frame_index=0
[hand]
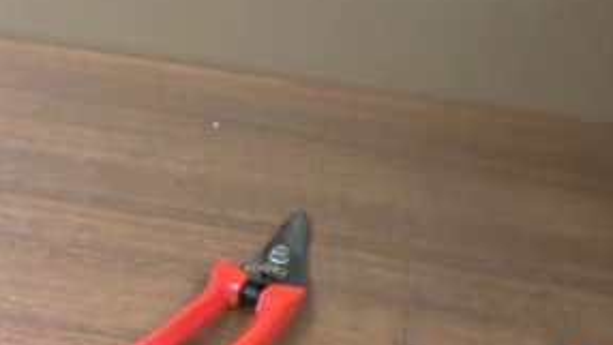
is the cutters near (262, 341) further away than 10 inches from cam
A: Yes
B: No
A
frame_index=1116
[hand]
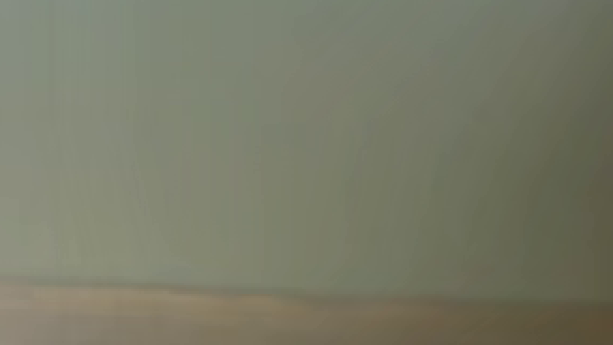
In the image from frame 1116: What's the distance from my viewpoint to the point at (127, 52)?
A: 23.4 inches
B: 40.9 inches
A
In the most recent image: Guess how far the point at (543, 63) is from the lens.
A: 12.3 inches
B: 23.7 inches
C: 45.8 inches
B
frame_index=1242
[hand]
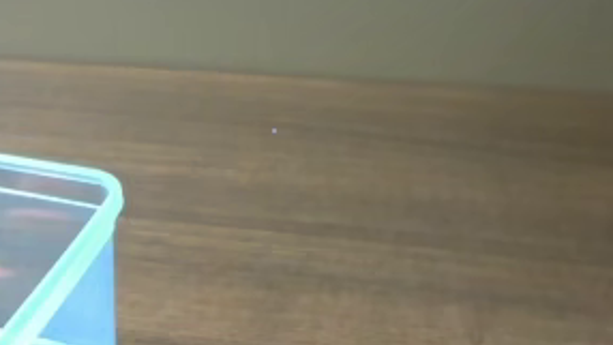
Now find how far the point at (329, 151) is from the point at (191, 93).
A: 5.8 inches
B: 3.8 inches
A
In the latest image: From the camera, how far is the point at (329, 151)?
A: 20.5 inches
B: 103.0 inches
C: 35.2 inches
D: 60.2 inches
A
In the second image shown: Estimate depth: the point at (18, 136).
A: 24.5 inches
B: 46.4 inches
A
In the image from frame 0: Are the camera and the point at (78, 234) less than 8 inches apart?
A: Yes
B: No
B
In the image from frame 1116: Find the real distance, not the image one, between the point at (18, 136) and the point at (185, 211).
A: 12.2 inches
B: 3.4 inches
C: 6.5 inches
C
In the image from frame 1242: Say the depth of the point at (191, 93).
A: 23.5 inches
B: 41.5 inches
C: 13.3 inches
A
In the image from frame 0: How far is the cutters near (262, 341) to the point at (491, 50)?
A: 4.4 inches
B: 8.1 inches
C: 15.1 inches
C
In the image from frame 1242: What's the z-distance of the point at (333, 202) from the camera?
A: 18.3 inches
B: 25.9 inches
A
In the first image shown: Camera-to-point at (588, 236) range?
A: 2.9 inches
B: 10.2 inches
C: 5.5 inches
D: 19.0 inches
D
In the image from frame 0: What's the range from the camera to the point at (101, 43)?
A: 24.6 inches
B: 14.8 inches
A
